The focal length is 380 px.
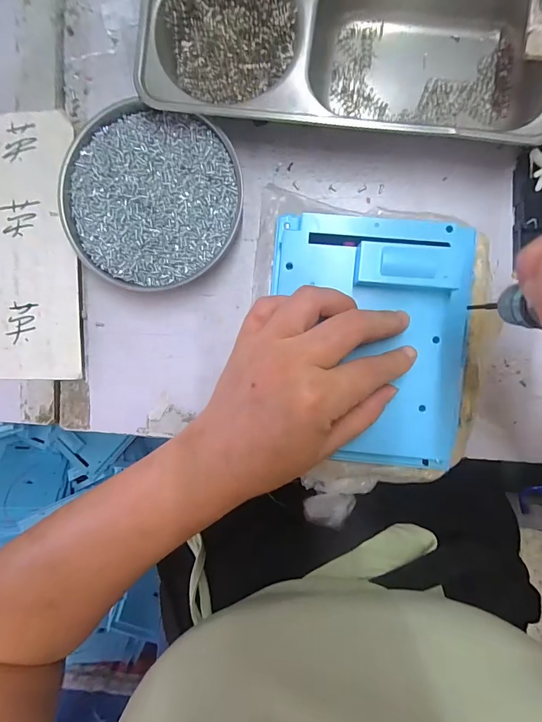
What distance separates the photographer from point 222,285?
30.4 centimetres

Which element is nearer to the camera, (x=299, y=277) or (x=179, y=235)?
(x=299, y=277)

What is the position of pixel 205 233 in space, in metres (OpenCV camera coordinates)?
(-0.050, -0.097, 0.286)

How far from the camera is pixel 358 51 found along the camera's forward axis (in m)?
0.28

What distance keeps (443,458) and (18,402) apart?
33.4 centimetres

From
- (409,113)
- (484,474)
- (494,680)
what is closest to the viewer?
(494,680)

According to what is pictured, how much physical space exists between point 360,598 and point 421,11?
1.337ft

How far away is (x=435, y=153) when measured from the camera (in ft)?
0.93

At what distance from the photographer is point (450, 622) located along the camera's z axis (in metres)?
0.21

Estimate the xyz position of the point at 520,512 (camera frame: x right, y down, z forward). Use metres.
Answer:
(0.421, 0.256, 0.638)

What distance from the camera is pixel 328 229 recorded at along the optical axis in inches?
9.49

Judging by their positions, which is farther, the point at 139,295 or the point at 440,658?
the point at 139,295

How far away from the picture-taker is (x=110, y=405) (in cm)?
31.9

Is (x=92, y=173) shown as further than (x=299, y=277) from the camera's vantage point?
Yes

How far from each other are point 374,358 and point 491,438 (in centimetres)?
15.0

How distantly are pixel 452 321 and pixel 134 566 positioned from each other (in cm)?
24.7

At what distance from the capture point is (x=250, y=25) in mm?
266

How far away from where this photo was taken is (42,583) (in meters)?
0.22

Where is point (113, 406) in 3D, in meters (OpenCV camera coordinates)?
(-0.133, 0.039, 0.319)

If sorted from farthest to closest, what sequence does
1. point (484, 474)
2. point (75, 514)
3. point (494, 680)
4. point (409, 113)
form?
point (484, 474), point (409, 113), point (75, 514), point (494, 680)

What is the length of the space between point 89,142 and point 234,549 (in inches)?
15.10

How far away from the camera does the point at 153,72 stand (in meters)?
0.26

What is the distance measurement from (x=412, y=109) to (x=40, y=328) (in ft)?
1.10
